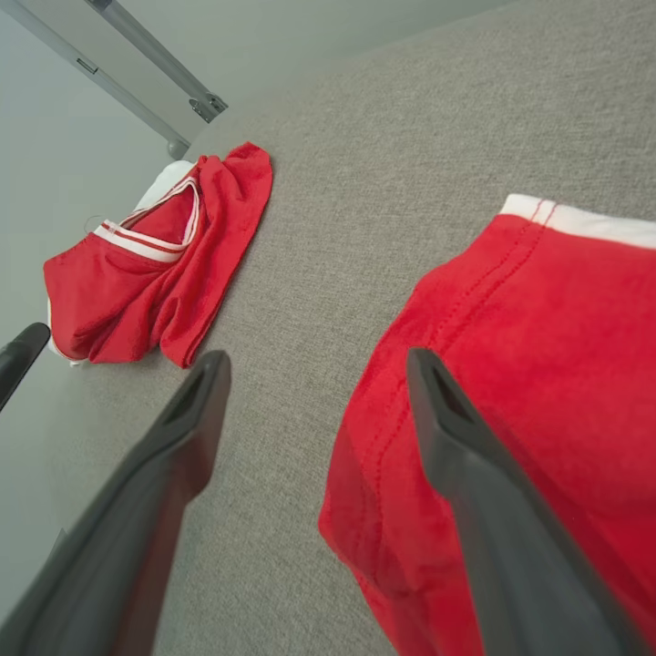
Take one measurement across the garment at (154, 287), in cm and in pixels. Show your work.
Physical size ≈ 17.5 cm
Endpoints: (59, 351), (260, 218)
Size in the image = √((260 − 59)² + (351 − 218)²) = 241 px
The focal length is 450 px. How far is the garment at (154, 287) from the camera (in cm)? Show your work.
Distance = focal length × physical size ÷ size in the image = 450 × 17.5 ÷ 241 = 32.7 cm
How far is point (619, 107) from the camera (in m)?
0.17
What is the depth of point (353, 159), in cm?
26.8
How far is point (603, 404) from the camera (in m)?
0.13
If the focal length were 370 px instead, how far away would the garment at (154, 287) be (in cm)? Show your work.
Distance = focal length × physical size ÷ size in the image = 370 × 17.5 ÷ 241 = 26.9 cm
